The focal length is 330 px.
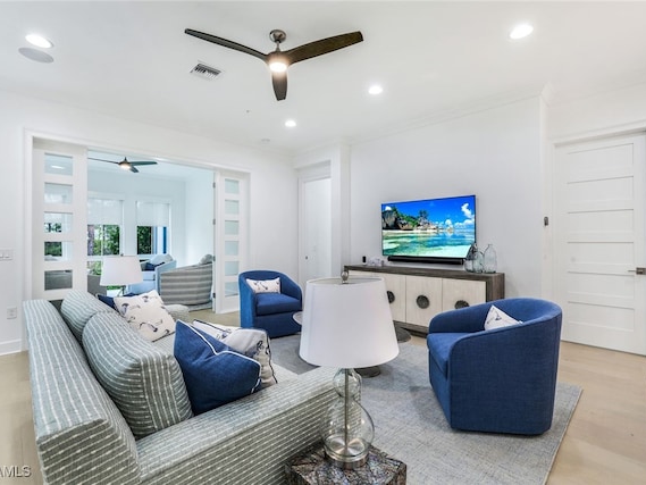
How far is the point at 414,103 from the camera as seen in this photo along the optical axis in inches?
153

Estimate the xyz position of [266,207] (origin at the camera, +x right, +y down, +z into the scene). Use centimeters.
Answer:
(-99, -61, 565)

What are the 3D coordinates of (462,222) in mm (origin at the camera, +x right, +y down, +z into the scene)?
(1686, -247, 3981)

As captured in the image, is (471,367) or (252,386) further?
(471,367)

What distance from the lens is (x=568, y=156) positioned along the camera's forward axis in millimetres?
3705

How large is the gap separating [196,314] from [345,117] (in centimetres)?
372

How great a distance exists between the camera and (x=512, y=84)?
135 inches

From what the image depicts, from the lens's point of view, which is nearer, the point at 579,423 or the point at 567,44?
the point at 579,423

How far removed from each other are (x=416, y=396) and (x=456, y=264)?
6.71 ft

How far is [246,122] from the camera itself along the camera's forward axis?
441 centimetres

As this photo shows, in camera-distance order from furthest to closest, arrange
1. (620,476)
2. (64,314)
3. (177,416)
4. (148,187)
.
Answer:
(148,187) > (64,314) > (620,476) > (177,416)

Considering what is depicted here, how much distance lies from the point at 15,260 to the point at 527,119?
565 cm

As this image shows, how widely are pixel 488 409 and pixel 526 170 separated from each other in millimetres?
2693

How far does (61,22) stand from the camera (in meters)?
2.35

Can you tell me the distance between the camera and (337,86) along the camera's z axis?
3.43 m

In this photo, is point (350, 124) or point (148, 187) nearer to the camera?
point (350, 124)

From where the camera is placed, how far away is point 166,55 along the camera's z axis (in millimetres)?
2785

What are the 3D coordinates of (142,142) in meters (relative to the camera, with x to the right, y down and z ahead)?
(-2.38, -1.31, 4.23)

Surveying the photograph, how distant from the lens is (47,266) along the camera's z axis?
3672 mm

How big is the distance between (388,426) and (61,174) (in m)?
4.35

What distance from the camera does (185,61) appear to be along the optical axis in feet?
9.52

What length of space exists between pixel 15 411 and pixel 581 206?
5414 millimetres

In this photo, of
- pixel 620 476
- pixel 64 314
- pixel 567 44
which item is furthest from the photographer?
pixel 567 44
